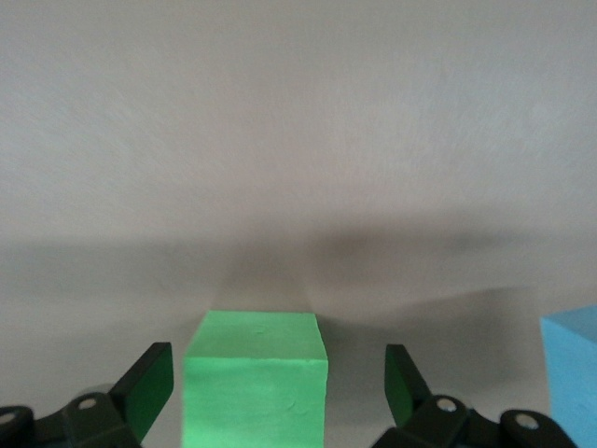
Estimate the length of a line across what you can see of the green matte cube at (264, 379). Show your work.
Physical size ≈ 5.6 cm
Edge pixels: (183, 379), (326, 379)
Apparent size = 326 − 183 = 143 px
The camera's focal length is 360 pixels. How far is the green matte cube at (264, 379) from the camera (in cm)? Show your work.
Distance from the camera = focal length × physical size ÷ apparent size = 360 × 5.6 ÷ 143 = 14.1 cm
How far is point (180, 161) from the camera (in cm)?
19.1
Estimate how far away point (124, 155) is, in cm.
19.0
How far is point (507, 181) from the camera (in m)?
0.202
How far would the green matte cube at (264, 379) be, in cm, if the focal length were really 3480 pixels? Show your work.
Distance from the camera = focal length × physical size ÷ apparent size = 3480 × 5.6 ÷ 143 = 136.3 cm
